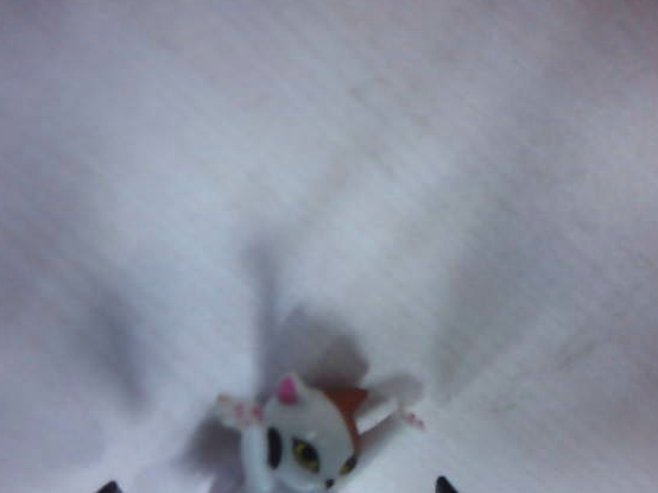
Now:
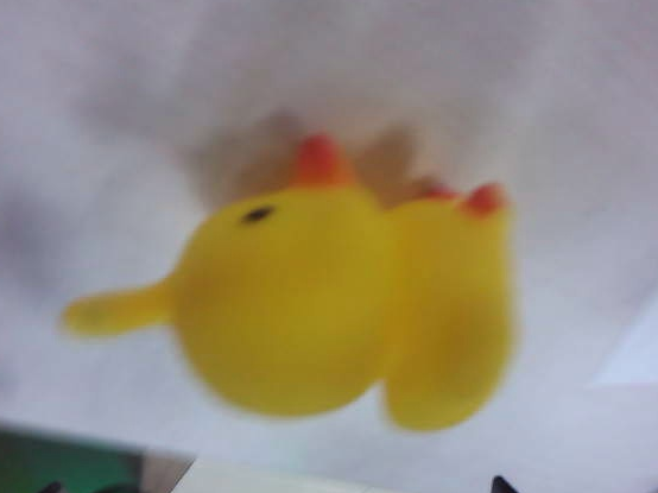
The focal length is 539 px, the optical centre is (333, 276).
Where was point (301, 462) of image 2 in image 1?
out of view
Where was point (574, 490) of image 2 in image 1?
out of view
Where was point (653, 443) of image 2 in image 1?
out of view
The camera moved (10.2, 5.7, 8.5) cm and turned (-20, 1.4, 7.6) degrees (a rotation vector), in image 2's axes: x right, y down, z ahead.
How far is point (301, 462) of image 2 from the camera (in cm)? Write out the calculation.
Match in image 1: out of view, so can't triangulate
Estimated depth: about 16.6 cm
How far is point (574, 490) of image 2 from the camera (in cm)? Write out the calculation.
Match in image 1: out of view, so can't triangulate
Estimated depth: about 20.4 cm
